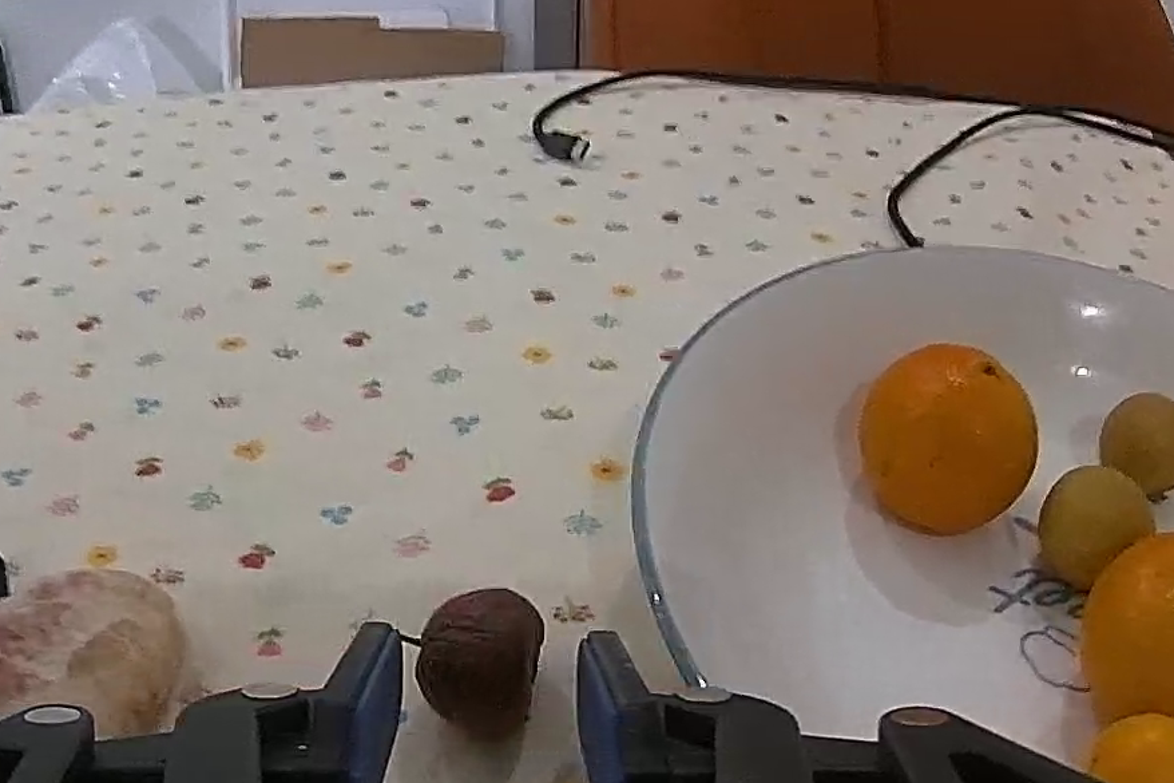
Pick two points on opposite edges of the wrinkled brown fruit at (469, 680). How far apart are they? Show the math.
Real span ≈ 2.6 cm
Edges: (460, 730), (488, 589)
Span in the image = √((488 − 460)² + (730 − 589)²) = 144 px
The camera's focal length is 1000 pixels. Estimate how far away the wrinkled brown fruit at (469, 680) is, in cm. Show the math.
Depth = focal length × real span / span in the image = 1000 × 2.6 / 144 = 18.1 cm
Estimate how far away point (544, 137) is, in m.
0.388
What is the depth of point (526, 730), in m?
0.174
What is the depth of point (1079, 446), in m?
0.221
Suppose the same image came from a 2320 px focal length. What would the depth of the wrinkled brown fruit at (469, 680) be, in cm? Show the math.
Depth = focal length × real span / span in the image = 2320 × 2.6 / 144 = 41.9 cm
